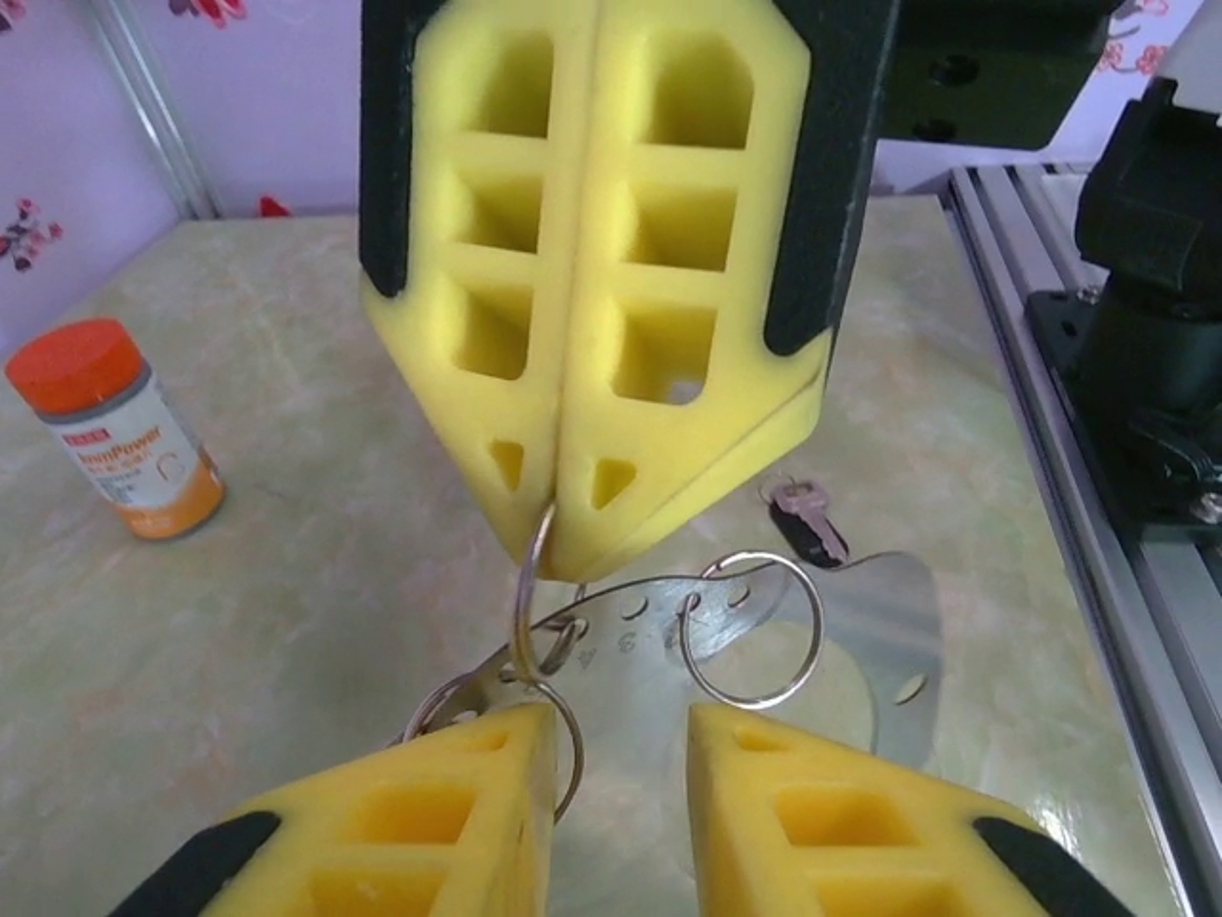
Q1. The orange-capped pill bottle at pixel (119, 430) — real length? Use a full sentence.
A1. In real life, the orange-capped pill bottle at pixel (119, 430) is about 11.6 centimeters long.

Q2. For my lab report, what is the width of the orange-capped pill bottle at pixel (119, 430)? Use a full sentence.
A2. To grasp the orange-capped pill bottle at pixel (119, 430), the gripper must open about 5.0 centimeters.

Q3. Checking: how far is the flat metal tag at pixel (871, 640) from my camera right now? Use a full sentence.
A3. The distance between the lens and the flat metal tag at pixel (871, 640) is 30.7 centimeters.

